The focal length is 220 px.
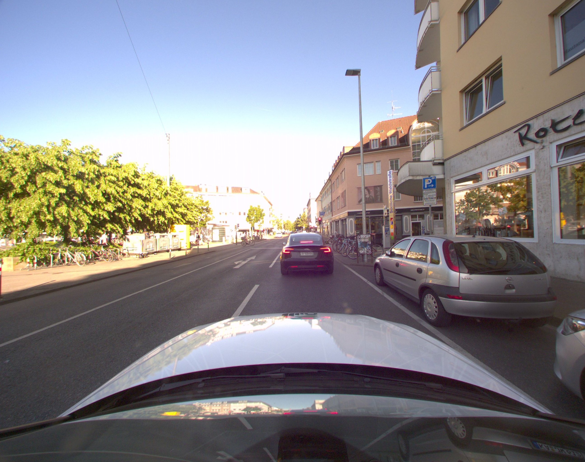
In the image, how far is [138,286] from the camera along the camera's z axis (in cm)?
692

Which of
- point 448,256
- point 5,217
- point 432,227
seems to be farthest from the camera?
point 432,227

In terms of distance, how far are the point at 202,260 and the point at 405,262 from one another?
38.5 ft

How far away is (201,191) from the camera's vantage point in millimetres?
79530

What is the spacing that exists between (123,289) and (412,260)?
7.75 metres

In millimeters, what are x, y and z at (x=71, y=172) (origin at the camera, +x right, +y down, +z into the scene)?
(-12401, -3135, 12074)

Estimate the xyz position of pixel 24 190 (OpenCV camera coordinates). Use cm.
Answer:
(-1312, -186, 1056)

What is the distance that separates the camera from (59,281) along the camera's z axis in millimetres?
7948

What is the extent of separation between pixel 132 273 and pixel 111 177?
7.79 metres

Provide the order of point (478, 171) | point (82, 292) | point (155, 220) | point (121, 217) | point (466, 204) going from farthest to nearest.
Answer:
1. point (155, 220)
2. point (121, 217)
3. point (466, 204)
4. point (478, 171)
5. point (82, 292)

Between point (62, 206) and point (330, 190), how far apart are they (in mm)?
36299

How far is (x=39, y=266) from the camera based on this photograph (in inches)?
425

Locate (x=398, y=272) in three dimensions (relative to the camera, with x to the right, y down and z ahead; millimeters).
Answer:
(2164, 896, 4677)

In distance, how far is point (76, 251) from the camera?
11.9 meters

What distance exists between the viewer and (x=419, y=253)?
13.3 feet

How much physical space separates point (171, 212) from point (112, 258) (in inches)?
326

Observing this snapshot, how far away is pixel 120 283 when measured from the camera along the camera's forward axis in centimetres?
732

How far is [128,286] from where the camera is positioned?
679cm

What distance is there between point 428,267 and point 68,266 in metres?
16.4

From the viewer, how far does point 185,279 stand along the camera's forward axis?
7.44 metres

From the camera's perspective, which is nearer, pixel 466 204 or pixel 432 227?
pixel 466 204

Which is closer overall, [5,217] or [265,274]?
[265,274]

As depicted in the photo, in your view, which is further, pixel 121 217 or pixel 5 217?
pixel 121 217
